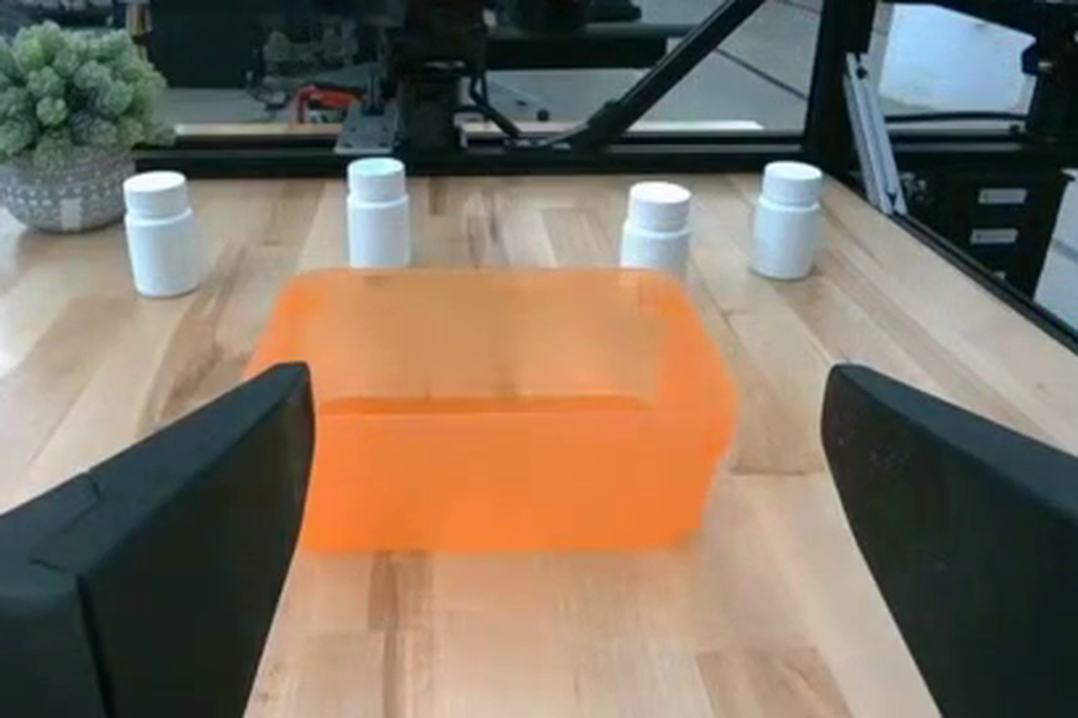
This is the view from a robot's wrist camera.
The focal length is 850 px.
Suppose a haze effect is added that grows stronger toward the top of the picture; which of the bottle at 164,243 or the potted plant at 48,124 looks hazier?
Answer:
The potted plant
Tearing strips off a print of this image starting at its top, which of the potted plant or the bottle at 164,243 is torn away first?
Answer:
The potted plant
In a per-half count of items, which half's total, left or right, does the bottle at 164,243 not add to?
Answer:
Right
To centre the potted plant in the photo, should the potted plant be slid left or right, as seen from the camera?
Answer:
Right
